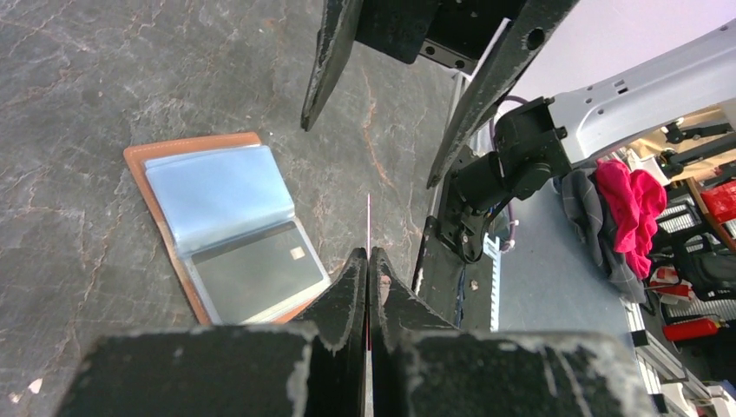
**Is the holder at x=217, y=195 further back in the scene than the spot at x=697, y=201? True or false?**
false

